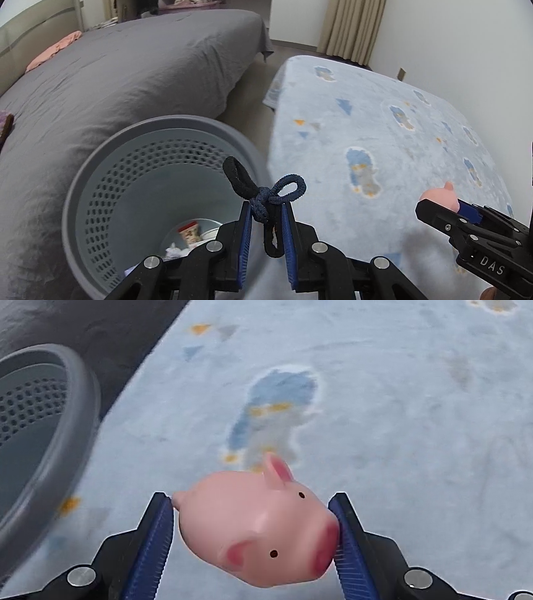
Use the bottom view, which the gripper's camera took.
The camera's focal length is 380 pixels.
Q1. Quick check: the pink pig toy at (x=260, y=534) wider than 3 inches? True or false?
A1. False.

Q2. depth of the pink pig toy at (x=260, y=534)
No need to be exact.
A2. 4 inches.

